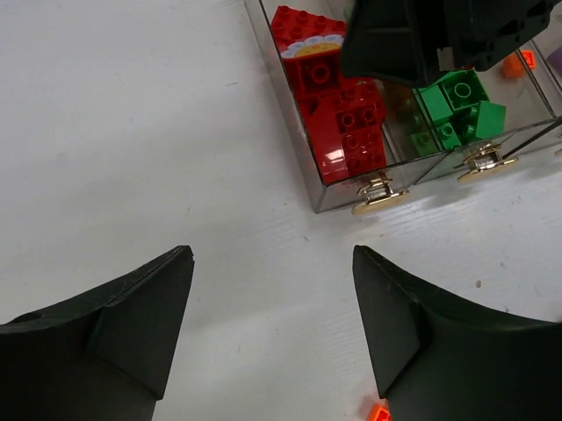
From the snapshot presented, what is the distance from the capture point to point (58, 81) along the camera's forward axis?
0.963 ft

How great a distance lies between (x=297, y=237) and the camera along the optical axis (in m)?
0.261

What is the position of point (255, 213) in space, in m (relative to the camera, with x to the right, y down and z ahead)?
(-0.021, -0.001, 0.265)

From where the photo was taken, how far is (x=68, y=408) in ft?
0.229

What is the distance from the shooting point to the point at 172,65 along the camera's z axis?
0.980ft

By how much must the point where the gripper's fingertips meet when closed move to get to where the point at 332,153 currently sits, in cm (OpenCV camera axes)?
(4.0, -6.0, 9.2)

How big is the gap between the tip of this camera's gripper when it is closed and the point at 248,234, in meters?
0.113

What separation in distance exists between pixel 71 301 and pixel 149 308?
0.074ft

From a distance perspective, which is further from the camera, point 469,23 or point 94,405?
point 469,23

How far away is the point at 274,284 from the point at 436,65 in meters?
0.172

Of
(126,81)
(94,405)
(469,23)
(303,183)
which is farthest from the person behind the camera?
(126,81)

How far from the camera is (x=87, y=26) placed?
308 mm

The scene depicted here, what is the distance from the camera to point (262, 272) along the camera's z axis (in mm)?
254

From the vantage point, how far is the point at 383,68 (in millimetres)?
180

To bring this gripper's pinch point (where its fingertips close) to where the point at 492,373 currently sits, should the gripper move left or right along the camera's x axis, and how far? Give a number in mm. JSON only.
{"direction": "right", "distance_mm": 39}

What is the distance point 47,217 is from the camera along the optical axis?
26.3 cm

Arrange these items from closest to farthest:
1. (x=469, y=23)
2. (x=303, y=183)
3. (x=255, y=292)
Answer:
(x=469, y=23) → (x=255, y=292) → (x=303, y=183)

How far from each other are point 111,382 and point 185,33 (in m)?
0.308

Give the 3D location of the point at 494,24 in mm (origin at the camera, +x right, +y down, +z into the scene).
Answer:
(78, -70, 125)

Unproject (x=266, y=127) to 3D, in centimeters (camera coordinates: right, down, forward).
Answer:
(-1.4, -7.3, 28.4)

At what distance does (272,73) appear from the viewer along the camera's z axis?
0.946ft

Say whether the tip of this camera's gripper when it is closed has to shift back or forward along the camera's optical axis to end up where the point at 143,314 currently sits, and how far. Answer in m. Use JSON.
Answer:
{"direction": "back", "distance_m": 0.049}

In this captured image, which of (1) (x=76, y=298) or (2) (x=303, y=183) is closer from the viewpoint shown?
(1) (x=76, y=298)

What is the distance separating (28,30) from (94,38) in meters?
0.060

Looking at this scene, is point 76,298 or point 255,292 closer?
point 76,298

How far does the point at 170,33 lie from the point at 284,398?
1.034 ft

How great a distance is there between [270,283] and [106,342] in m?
0.176
